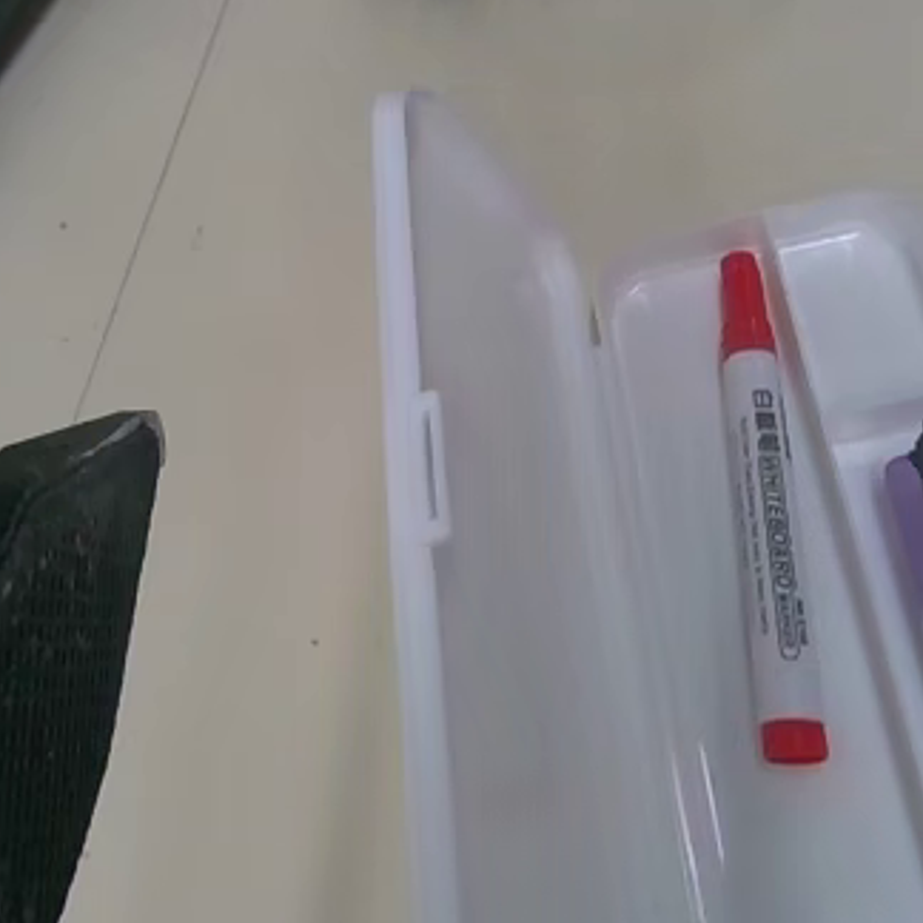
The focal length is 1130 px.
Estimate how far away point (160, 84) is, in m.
0.438
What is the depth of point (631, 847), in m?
0.236
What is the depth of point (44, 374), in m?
0.380
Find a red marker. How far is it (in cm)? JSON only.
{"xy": [787, 696], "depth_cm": 24.8}
